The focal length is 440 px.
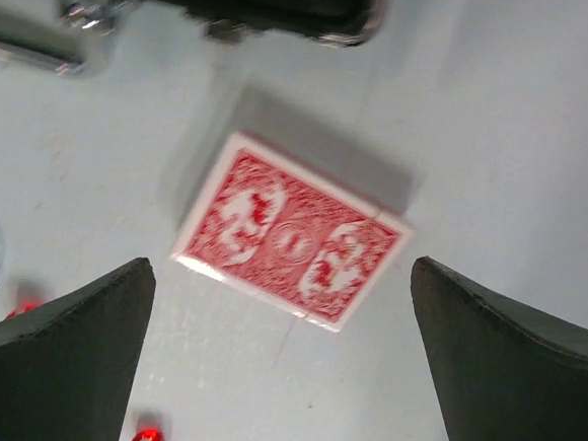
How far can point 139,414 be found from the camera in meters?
0.26

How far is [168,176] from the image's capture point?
19.9 cm

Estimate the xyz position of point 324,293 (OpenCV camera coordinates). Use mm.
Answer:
(14, 34, 206)

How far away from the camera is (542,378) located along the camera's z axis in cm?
7.4

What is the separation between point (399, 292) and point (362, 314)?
23 mm

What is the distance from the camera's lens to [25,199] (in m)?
0.20

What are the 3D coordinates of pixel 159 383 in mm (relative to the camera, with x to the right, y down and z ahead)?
(-77, 93, 248)

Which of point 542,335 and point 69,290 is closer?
point 542,335

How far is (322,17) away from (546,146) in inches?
4.97

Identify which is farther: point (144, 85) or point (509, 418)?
point (144, 85)

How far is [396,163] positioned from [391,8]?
0.07m

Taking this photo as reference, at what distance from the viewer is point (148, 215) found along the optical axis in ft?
0.68

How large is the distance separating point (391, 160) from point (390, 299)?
0.249ft

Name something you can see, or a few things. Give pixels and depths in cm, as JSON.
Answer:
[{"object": "red-backed deck", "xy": [292, 231], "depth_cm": 19.2}]

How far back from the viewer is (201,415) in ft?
0.85

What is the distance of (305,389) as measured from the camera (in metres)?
0.25

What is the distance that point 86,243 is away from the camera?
211 mm

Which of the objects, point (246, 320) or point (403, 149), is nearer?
point (403, 149)
